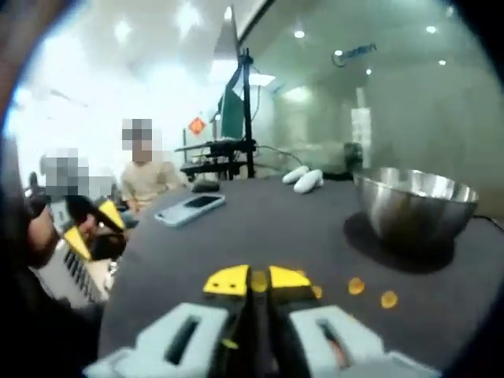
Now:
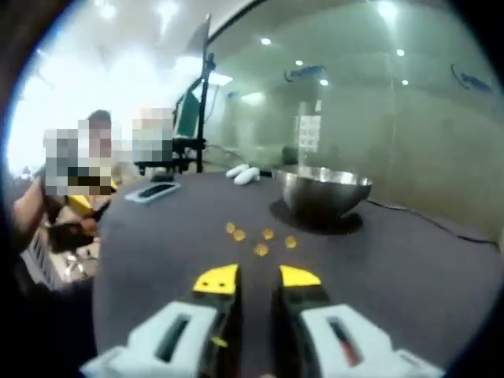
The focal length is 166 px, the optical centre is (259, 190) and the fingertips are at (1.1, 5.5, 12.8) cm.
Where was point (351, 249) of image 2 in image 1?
[457, 288]
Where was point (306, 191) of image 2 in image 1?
[404, 210]
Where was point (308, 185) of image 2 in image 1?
[407, 201]
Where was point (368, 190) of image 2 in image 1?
[474, 207]
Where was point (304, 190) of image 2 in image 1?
[401, 209]
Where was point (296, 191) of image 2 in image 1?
[389, 210]
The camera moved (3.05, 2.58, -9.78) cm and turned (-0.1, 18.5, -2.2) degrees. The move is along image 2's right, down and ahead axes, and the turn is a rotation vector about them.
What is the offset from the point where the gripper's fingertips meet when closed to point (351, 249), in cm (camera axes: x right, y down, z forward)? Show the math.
Same point in image 1: (457, 288)
Lens distortion: too large to triangulate
Depth: about 20.9 cm
Right of the camera: about 13.7 cm
Down from the camera: about 8.7 cm
From the fingertips = (right, down, depth) - fingertips = (13.7, 8.7, 20.9) - (1.1, 5.5, 12.8) = (12.6, 3.2, 8.1) cm
If I closed now, would that point be between the fingertips? no
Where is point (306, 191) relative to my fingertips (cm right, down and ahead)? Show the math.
Same point in image 1: (404, 210)
Lens distortion: too large to triangulate
Depth: about 23.8 cm
Right of the camera: about 7.0 cm
Down from the camera: about 0.1 cm
From the fingertips = (right, down, depth) - fingertips = (7.0, 0.1, 23.8) - (1.1, 5.5, 12.8) = (5.9, -5.4, 11.0) cm
If I closed now, would that point be between the fingertips? no
